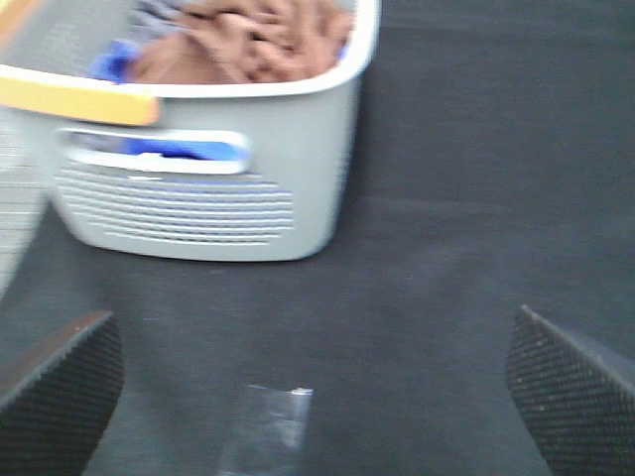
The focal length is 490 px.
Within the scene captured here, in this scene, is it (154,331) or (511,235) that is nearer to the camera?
(154,331)

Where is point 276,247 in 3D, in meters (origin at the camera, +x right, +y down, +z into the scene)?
(-0.033, 0.026, 0.411)

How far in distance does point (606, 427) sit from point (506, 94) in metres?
0.578

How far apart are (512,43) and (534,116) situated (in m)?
0.159

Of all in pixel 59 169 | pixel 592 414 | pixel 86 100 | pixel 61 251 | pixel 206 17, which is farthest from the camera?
pixel 206 17

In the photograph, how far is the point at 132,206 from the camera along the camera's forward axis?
37.2 centimetres

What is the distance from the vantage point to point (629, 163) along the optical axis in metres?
0.525

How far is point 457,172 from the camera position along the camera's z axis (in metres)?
0.516

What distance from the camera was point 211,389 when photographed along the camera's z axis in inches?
14.31

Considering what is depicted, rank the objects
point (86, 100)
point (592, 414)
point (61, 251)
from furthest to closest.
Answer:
point (61, 251) > point (86, 100) > point (592, 414)

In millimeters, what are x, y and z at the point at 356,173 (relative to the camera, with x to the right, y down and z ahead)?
(43, -46, 512)

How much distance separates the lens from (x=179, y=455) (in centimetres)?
33.4

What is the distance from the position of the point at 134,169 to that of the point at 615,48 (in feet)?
2.167

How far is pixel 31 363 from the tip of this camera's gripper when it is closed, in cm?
6.0

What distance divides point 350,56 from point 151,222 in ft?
0.656

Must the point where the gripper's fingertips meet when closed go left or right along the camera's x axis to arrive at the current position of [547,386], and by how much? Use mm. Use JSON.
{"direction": "right", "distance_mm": 49}

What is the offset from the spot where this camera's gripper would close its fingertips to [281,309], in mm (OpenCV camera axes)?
(-28, 46, 287)

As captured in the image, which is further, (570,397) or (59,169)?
(59,169)

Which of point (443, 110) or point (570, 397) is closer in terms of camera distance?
point (570, 397)

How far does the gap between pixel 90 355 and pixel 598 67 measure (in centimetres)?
71.3

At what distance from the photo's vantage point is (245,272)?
16.94 inches

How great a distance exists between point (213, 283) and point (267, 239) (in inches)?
2.58

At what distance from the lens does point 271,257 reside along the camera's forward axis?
423 millimetres

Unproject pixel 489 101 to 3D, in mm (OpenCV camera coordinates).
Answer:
(210, -138, 593)

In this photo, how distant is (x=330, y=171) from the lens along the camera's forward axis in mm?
358

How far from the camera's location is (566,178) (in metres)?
0.510

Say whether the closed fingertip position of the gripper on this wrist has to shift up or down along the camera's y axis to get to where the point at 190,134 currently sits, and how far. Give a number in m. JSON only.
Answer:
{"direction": "up", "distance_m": 0.083}
